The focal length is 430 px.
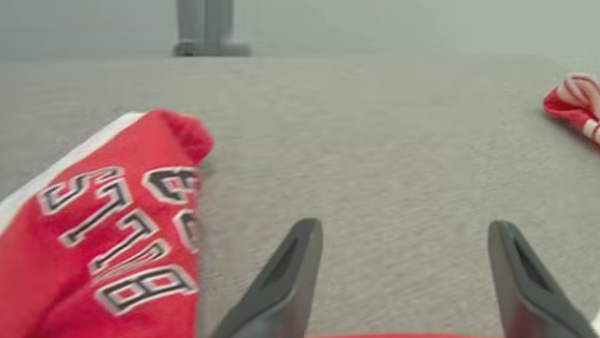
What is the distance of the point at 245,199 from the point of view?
0.233 meters

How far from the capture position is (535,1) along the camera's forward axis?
77.2cm

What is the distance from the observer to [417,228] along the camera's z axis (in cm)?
23.1

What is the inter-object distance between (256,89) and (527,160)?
0.211m

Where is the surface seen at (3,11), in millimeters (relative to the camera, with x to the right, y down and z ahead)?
(-328, -175, 553)

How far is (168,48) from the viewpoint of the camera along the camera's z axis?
0.641 metres

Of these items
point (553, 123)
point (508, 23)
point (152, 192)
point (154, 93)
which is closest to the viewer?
point (152, 192)

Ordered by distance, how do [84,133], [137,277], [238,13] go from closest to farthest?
[137,277] < [84,133] < [238,13]

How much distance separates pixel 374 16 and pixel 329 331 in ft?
2.065

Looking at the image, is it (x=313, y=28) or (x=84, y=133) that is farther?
(x=313, y=28)

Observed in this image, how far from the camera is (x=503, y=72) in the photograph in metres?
0.443

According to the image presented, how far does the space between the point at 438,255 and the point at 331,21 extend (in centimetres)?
55.2

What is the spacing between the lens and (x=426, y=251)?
0.219 metres

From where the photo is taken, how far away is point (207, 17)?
63.8 cm

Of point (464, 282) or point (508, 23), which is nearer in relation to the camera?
point (464, 282)

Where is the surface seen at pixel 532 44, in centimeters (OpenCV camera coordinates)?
(48.9, -26.8, 84.4)

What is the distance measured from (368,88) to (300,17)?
1.189 ft

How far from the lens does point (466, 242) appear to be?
22.8cm

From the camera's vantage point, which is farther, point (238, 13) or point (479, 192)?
point (238, 13)

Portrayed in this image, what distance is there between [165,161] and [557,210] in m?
0.244

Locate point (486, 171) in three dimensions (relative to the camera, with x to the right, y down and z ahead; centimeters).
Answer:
(13.2, 0.0, 28.4)

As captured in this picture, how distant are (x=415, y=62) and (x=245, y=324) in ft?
1.293

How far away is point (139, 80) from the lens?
321 millimetres
